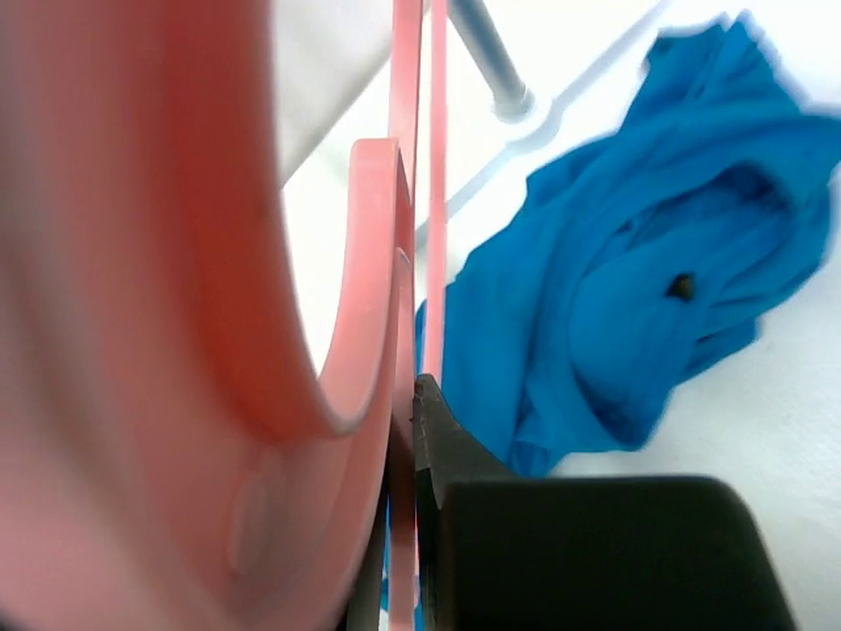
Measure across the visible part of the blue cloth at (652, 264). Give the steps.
Real size ≈ 17.1 cm
Opposite edges: (546, 166), (742, 347)
Size in the image = √((742 − 546)² + (347 − 166)²) = 267 px
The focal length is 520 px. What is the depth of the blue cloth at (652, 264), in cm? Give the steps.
Distance from the camera = focal length × real size ÷ size in the image = 520 × 17.1 ÷ 267 = 33.3 cm
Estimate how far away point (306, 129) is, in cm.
56.0
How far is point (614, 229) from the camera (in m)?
0.32
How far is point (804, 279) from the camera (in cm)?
29.5
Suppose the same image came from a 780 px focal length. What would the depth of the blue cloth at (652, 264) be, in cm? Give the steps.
Distance from the camera = focal length × real size ÷ size in the image = 780 × 17.1 ÷ 267 = 50.0 cm
